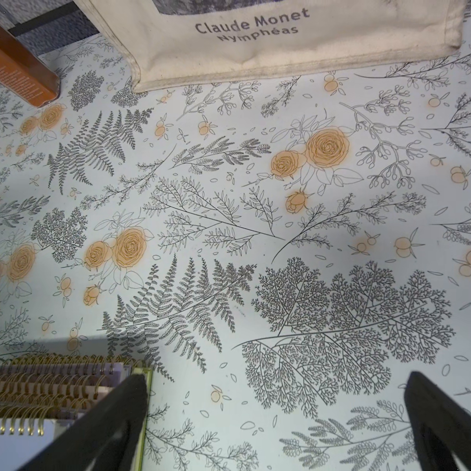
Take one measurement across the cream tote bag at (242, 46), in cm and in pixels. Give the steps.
True size ≈ 35.7 cm
Opposite edges: (115, 46), (459, 46)
Size in pixels = 459 - 115 = 344 px
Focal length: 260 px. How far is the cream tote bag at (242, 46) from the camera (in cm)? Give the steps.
Distance from the camera = focal length · true size / size in pixels = 260 · 35.7 / 344 = 27.0 cm
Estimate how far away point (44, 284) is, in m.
0.28
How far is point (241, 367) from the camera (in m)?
0.21
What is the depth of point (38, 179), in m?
0.34
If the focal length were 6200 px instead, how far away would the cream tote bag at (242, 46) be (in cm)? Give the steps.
Distance from the camera = focal length · true size / size in pixels = 6200 · 35.7 / 344 = 643.4 cm
